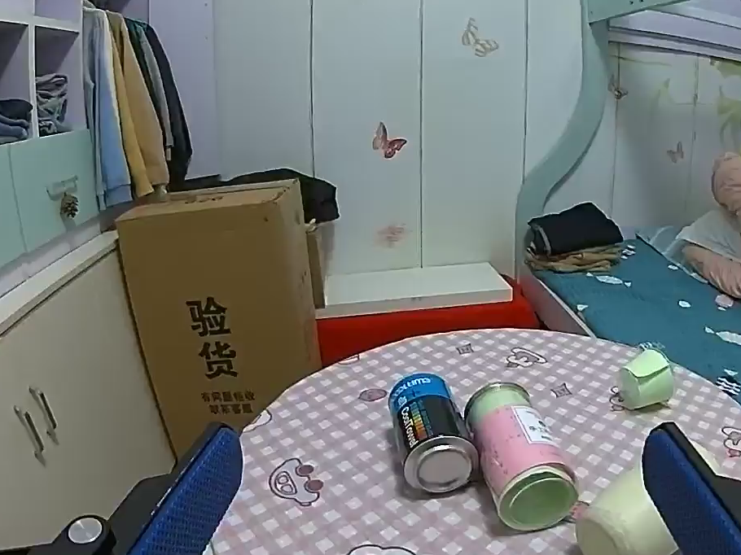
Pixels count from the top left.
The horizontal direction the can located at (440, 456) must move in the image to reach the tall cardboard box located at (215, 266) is left.
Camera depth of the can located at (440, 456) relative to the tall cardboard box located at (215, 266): closer.
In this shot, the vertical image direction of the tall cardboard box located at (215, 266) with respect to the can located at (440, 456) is up.
